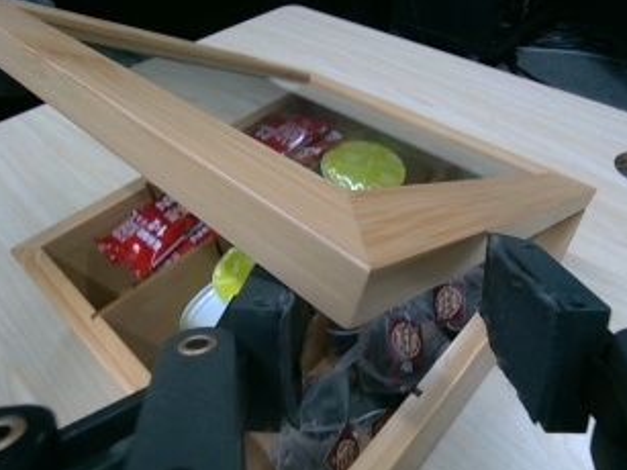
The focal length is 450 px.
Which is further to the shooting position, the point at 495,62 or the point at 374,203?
the point at 495,62

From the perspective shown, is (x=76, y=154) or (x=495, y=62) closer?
(x=76, y=154)

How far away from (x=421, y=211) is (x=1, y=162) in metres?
0.489

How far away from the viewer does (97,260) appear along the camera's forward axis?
11.29 inches

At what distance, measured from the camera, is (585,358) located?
0.212 feet

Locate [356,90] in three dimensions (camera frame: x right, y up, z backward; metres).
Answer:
(0.035, 0.115, -0.353)

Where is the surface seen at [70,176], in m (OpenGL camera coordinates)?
(-0.222, 0.054, -0.431)

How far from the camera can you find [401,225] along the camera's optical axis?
0.089m

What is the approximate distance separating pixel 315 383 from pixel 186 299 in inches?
3.46

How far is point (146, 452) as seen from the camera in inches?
1.88

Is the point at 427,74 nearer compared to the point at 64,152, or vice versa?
the point at 64,152

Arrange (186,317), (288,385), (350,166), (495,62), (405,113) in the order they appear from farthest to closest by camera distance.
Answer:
1. (495,62)
2. (405,113)
3. (350,166)
4. (186,317)
5. (288,385)

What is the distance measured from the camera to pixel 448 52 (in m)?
1.767

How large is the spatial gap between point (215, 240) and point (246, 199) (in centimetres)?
17.5

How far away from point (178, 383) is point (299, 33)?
0.627 metres

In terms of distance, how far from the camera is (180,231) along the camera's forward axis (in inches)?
10.28

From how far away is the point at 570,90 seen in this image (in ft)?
5.347

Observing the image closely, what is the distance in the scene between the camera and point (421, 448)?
196 millimetres

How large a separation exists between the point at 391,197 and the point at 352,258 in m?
0.033

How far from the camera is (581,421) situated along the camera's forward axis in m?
0.069

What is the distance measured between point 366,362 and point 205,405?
159 mm

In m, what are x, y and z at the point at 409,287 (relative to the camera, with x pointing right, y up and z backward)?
(0.019, -0.010, -0.086)

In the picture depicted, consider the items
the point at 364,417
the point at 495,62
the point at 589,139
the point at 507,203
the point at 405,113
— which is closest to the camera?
the point at 507,203
